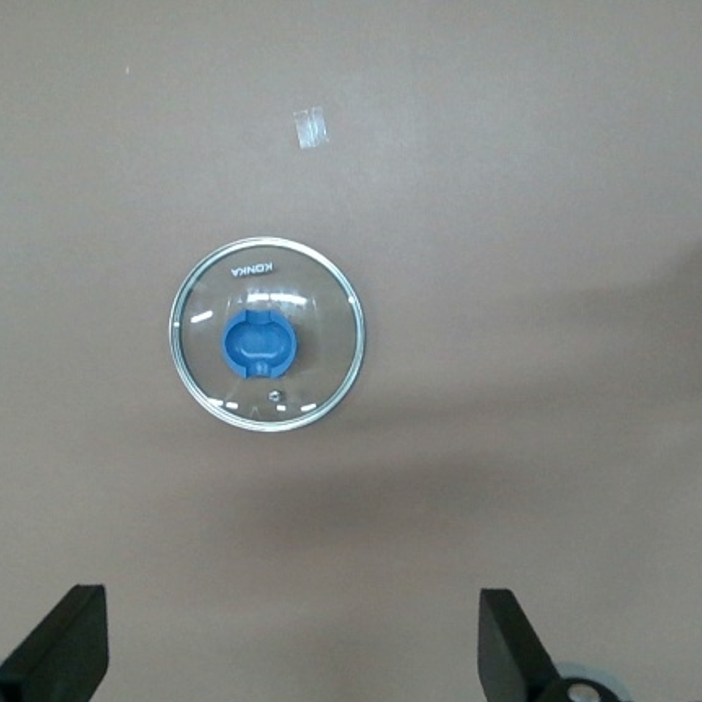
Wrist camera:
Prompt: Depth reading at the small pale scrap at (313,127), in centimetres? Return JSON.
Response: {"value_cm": 52.9}

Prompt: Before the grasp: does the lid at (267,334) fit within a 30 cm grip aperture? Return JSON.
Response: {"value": true}

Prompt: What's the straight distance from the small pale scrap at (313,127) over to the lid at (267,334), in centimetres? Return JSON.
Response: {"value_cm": 17.9}

